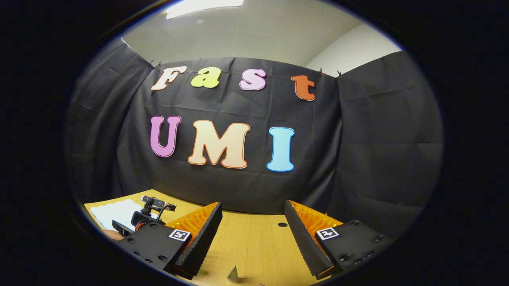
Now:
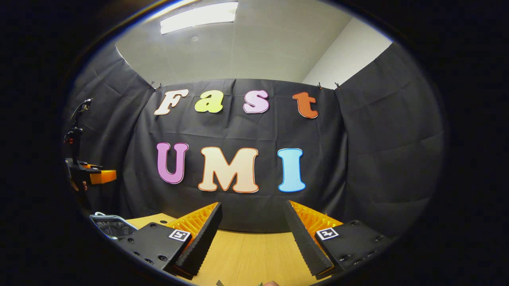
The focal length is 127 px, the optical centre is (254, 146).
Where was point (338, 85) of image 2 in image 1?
[340, 73]
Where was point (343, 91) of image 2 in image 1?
[344, 80]
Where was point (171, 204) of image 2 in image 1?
[162, 178]
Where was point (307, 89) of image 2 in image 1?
[308, 73]
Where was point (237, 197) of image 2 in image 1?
[225, 172]
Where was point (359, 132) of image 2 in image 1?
[355, 121]
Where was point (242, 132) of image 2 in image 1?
[236, 108]
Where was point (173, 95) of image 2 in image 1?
[171, 71]
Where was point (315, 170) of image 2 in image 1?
[305, 151]
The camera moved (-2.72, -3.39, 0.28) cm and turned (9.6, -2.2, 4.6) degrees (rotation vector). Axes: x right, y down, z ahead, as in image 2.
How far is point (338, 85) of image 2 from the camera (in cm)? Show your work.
Match in image 1: (340, 73)
Lens distortion: too large to triangulate
Depth by eye ≈ 94.4 cm
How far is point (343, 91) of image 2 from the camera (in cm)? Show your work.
Match in image 1: (344, 80)
Lens distortion: too large to triangulate
Depth by eye ≈ 88.2 cm
